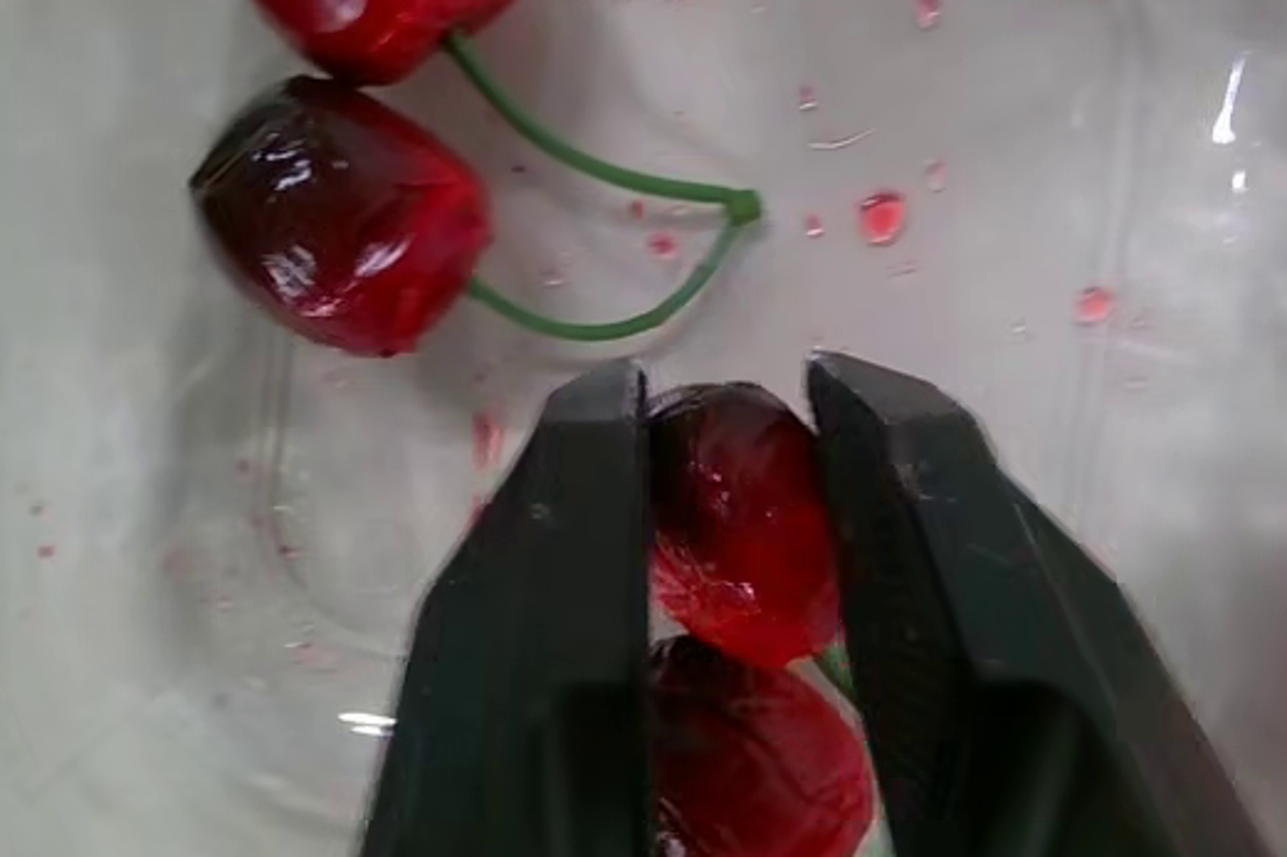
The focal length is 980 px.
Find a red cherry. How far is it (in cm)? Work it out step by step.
Location: (337, 208)
Opposite edges: (223, 135), (456, 298)
Size in the image = sqrt((456 - 223)^2 + (298 - 135)^2) = 284 px
True size: about 3.0 cm
Depth = focal length * true size / size in the image = 980 * 3.0 / 284 = 10.4 cm
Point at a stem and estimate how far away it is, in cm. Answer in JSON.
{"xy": [744, 206], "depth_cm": 11.6}
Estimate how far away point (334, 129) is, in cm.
10.0
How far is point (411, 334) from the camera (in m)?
0.10
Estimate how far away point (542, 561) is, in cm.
6.8
